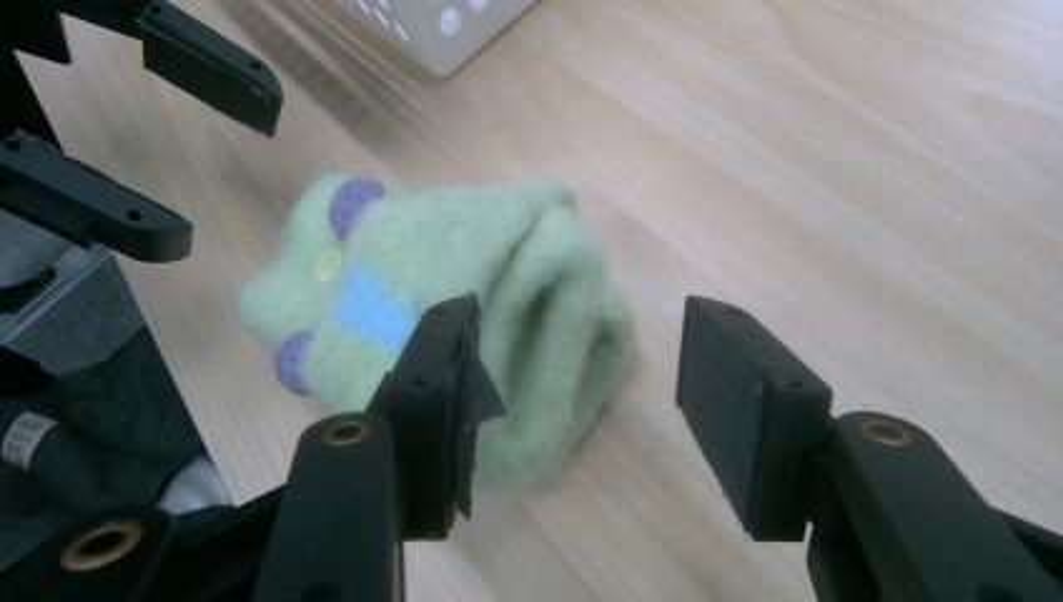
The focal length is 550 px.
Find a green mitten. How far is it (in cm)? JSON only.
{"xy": [389, 252], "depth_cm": 13.7}
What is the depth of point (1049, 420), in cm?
12.9
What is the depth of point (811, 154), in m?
0.172
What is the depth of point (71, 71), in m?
0.301
